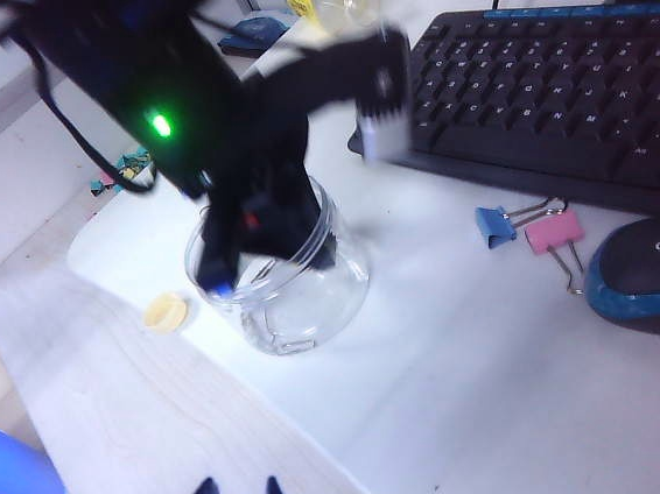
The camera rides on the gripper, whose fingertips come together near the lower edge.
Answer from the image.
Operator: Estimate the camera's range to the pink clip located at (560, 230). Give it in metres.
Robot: 0.292 metres.
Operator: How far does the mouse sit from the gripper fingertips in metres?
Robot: 0.210 metres.
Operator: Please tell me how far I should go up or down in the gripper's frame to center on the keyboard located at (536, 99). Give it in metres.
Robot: 0.003 metres up.
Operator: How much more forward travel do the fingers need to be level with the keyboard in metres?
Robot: 0.283 metres.
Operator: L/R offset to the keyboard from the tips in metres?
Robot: 0.155 metres right.
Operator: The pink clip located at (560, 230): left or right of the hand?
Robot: Right.
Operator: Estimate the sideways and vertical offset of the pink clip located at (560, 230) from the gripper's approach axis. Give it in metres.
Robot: 0.151 metres right; 0.048 metres down.
